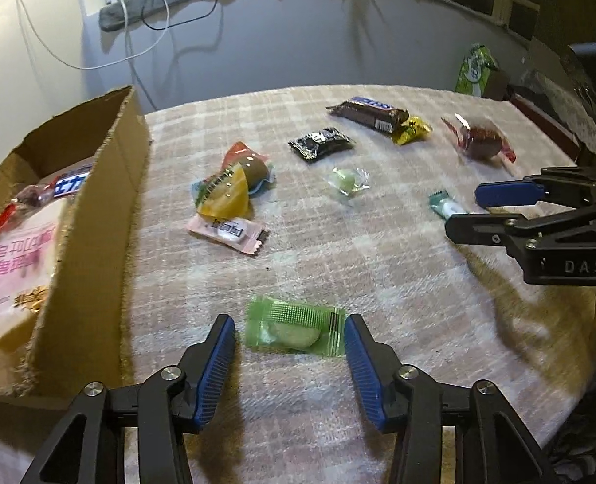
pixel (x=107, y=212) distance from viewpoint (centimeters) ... 12
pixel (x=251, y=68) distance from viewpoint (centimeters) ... 59
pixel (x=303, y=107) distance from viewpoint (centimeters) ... 27
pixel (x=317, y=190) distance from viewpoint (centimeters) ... 19
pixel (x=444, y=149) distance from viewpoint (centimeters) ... 23
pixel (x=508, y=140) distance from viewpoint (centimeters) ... 27
